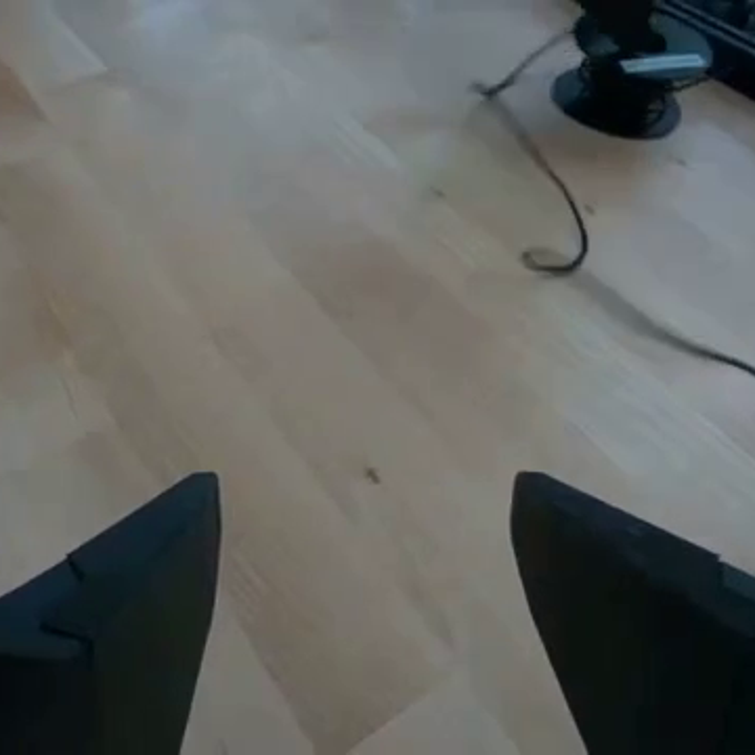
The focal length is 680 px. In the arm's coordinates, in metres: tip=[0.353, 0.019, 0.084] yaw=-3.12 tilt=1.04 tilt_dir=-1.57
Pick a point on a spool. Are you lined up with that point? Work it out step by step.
Spool: at (628, 84)
Spot straight below the gripper: (330, 665)
Gap right in the picture ≈ 0.151 m
Gap up in the picture ≈ 0.267 m
Picture right, in the arm's axes = (cos(yaw), sin(yaw)) = (cos(-3.12), sin(-3.12)) = (-1.000, -0.022)
Picture up, in the arm's axes = (-sin(yaw), cos(yaw)) = (0.022, -1.000)
Move = gap right · picture right + gap up · picture up = 0.151 · (-1.000, -0.022) + 0.267 · (0.022, -1.000) = (-0.145, -0.270) m
Target = tip + move = (0.353, 0.019) + (-0.145, -0.270) = (0.208, -0.251) m
Length of the move = √((-0.145)² + (-0.270)²) = 0.306 m
Lined up (within 0.02 m)? 0.306 ≥ 0.02, so no
